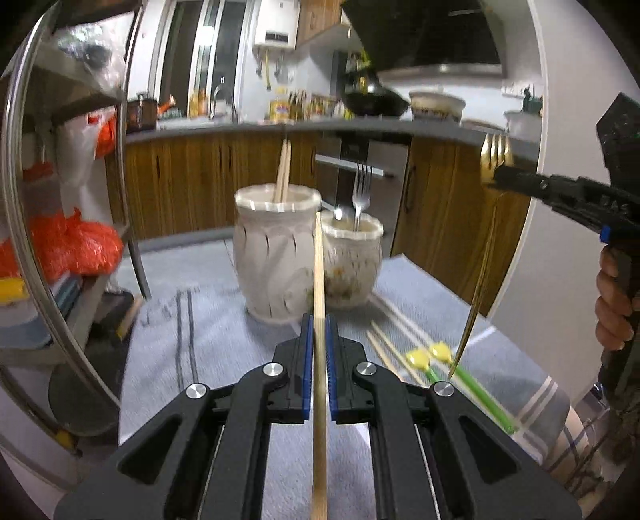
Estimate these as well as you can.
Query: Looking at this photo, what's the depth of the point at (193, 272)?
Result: About 125.2 cm.
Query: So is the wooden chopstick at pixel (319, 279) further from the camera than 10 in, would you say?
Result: Nope.
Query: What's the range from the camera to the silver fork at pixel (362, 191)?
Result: About 30.9 cm.
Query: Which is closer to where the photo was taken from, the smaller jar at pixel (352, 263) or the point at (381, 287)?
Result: The smaller jar at pixel (352, 263).
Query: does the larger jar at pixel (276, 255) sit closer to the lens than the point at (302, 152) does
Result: Yep.
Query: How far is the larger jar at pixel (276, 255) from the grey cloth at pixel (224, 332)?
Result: About 10.5 cm.
